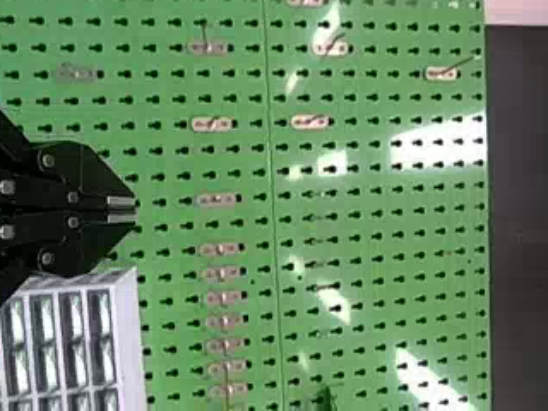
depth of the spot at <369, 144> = 30.9 inches
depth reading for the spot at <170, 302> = 29.9 inches
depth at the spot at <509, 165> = 35.4 inches
